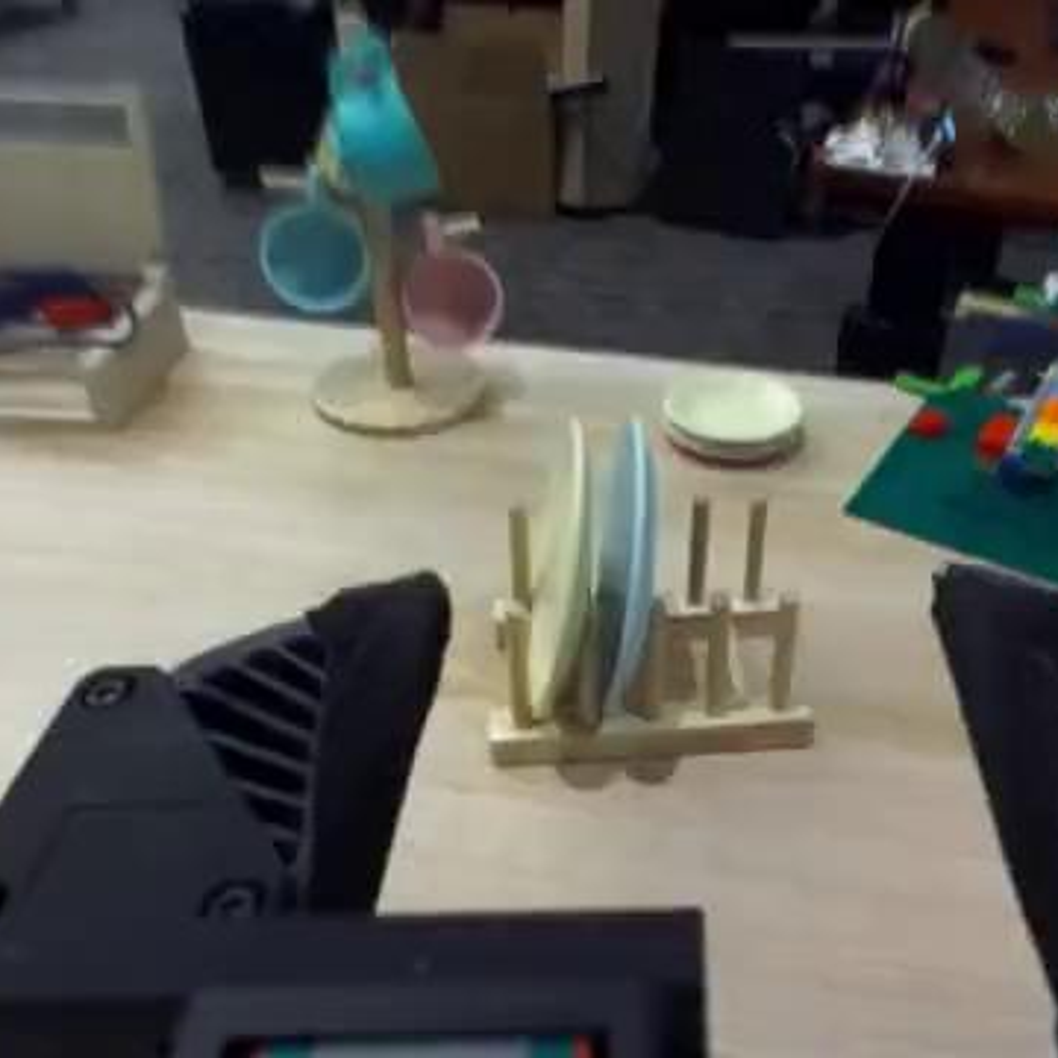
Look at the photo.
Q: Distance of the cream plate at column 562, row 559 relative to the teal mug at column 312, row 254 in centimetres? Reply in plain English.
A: Best guess: 28.4 cm.
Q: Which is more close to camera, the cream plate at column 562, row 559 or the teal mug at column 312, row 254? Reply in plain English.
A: I'd say the cream plate.
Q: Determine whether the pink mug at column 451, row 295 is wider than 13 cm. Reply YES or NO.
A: NO
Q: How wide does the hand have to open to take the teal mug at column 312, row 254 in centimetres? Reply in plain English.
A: 5.5 cm wide.
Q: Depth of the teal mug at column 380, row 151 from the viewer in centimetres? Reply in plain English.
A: About 51.1 cm.
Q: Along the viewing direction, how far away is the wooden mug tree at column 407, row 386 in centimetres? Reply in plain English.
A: About 63.5 cm.
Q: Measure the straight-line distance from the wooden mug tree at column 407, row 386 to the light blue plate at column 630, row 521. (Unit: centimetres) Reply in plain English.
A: 30.7 cm
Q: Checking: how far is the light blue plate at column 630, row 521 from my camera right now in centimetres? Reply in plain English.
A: Roughly 37.6 cm from the viewpoint.
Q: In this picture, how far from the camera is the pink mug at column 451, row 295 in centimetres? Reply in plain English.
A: About 60.2 cm from the camera.
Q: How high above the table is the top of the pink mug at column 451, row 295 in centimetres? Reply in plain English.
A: Its top is 9.7 cm up.
